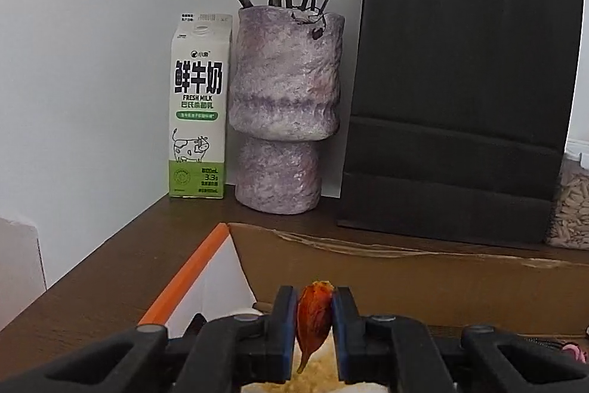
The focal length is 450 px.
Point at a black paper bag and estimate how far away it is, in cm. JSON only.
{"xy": [466, 64], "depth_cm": 46.3}
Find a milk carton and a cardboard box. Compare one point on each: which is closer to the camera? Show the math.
Milk carton: pixel (201, 40), depth ≈ 50.8 cm
Cardboard box: pixel (241, 264), depth ≈ 33.2 cm
Compare the depths: 33.2 < 50.8
Answer: cardboard box
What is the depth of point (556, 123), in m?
0.451
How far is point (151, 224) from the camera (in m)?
0.479
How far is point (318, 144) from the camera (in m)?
0.545
